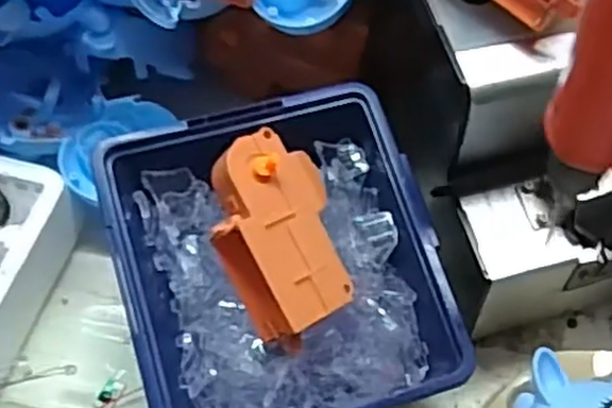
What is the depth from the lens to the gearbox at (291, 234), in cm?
36.9
